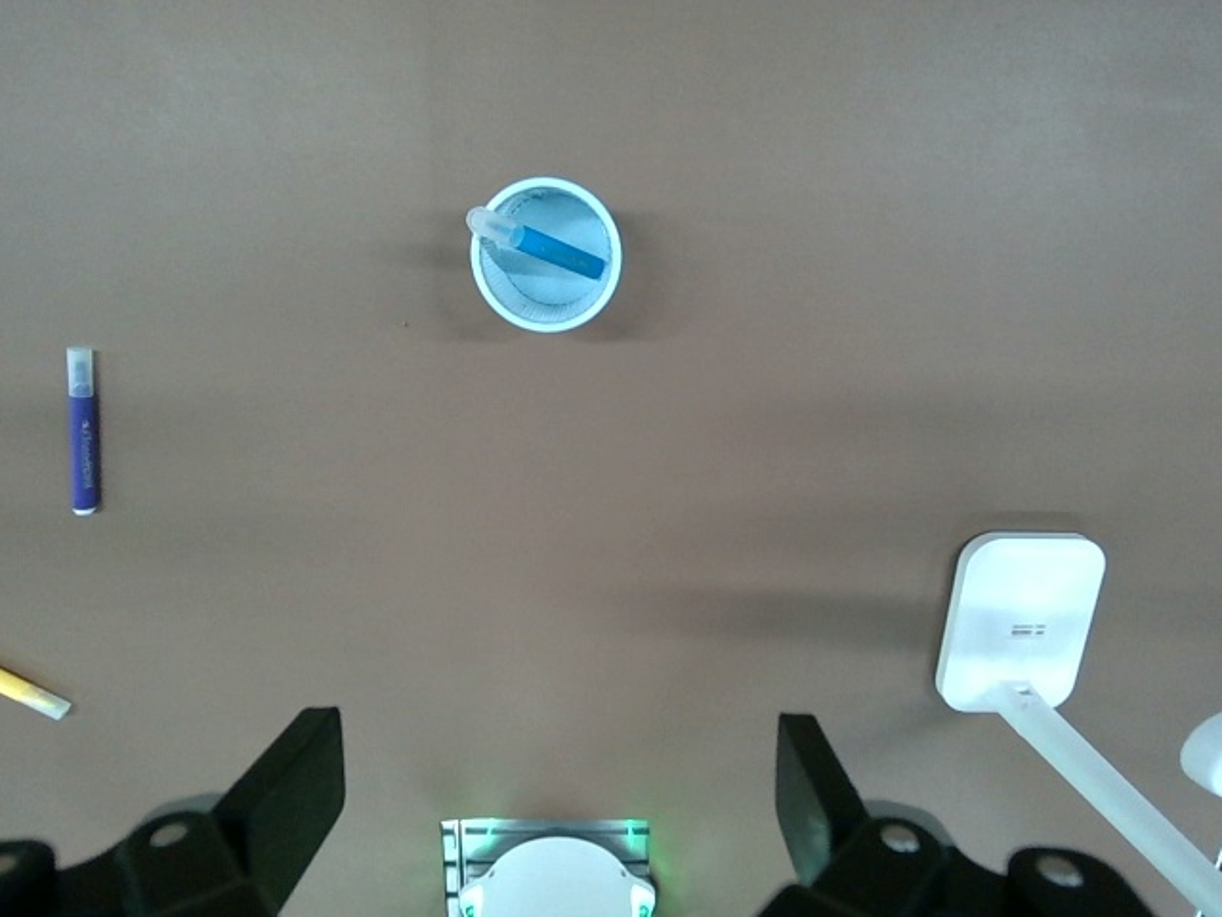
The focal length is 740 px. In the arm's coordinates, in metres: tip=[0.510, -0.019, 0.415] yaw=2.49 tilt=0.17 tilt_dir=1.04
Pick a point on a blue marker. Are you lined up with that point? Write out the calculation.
Blue marker: pixel (556, 247)
Going straight down, the gripper lands at: (584, 384)
Error right in the image ~ -0.016 m
Error up in the image ~ 0.101 m
Image right, in the arm's axes = (cos(yaw), sin(yaw)) = (cos(2.49), sin(2.49)) = (-0.795, 0.606)
Image up, in the arm's axes = (-sin(yaw), cos(yaw)) = (-0.606, -0.795)
Move = error right * image right + error up * image up = -0.016 * (-0.795, 0.606) + 0.101 * (-0.606, -0.795) = (-0.048, -0.090) m
Goal = tip + move = (0.510, -0.019) + (-0.048, -0.090) = (0.462, -0.109) m
Distance to move = sqrt((-0.048)**2 + (-0.090)**2) = 0.102 m
Lined up (within 0.02 m)? 0.102 >= 0.02, so no
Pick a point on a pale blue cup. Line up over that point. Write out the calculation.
Pale blue cup: pixel (501, 291)
Going straight down, the gripper lands at: (584, 384)
Error right in the image ~ -0.051 m
Error up in the image ~ 0.074 m
Image right, in the arm's axes = (cos(yaw), sin(yaw)) = (cos(2.49), sin(2.49)) = (-0.795, 0.606)
Image up, in the arm's axes = (-sin(yaw), cos(yaw)) = (-0.606, -0.795)
Move = error right * image right + error up * image up = -0.051 * (-0.795, 0.606) + 0.074 * (-0.606, -0.795) = (-0.004, -0.090) m
Goal = tip + move = (0.510, -0.019) + (-0.004, -0.090) = (0.506, -0.109) m
Distance to move = sqrt((-0.004)**2 + (-0.090)**2) = 0.090 m
Lined up to begin with (within 0.02 m)? 0.090 >= 0.02, so no
